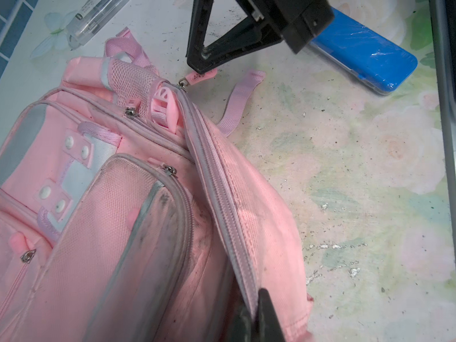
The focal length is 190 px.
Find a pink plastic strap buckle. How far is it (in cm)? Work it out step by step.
Pixel: (77, 146)
Edges: (72, 157), (85, 138)
Apparent size = √((85 − 72)² + (157 − 138)²) = 23 px
True size ≈ 2.4 cm
Depth = focal length × true size / apparent size = 190 × 2.4 / 23 = 19.8 cm
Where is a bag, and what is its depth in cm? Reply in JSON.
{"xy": [138, 222], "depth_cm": 14.6}
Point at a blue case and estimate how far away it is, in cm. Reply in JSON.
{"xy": [369, 56], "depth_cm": 22.8}
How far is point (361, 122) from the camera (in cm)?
22.8
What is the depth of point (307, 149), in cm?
23.0
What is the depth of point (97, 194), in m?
0.169
